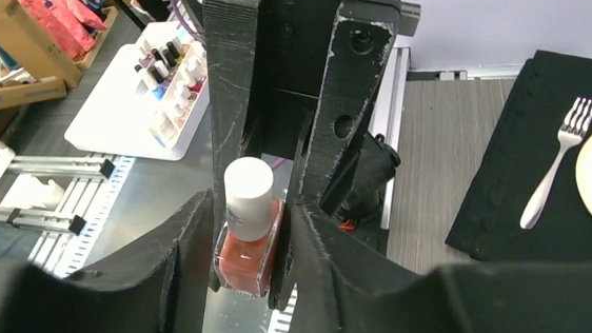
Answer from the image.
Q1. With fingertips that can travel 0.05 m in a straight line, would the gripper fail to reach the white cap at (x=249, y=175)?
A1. No.

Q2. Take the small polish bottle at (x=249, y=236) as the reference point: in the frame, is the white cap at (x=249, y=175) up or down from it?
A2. up

